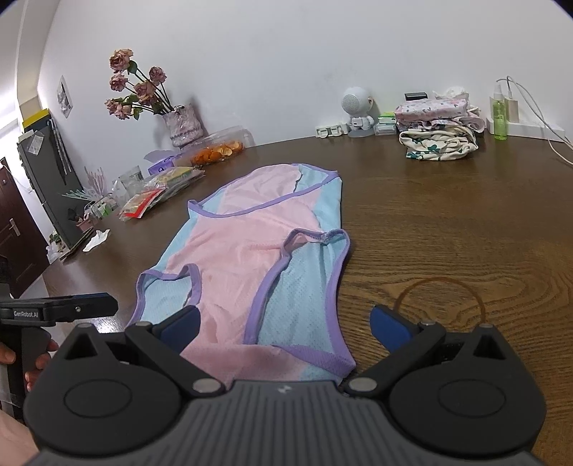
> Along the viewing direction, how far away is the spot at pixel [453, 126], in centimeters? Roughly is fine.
36 cm
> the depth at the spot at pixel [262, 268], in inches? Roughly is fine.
11 in
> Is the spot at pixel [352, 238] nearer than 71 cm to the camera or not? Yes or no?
Yes
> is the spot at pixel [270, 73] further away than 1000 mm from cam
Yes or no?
No
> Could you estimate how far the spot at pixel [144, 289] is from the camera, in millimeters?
331 mm
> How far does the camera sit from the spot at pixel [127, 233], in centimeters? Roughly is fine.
57 cm
